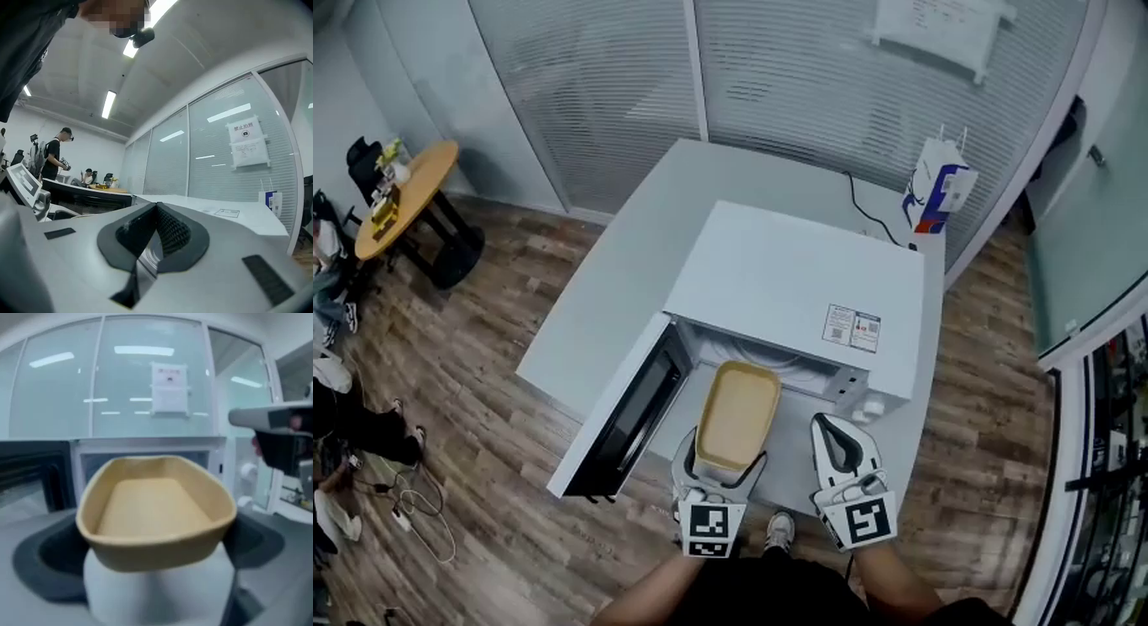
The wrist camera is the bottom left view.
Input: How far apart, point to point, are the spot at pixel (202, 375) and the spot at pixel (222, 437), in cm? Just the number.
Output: 106.3
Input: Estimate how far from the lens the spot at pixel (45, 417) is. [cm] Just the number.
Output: 86.7
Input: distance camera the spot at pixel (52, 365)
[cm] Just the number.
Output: 75.5
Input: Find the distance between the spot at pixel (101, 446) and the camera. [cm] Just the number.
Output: 22.7
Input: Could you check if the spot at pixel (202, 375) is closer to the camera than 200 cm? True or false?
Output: True
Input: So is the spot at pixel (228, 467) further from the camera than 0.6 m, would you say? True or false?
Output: False
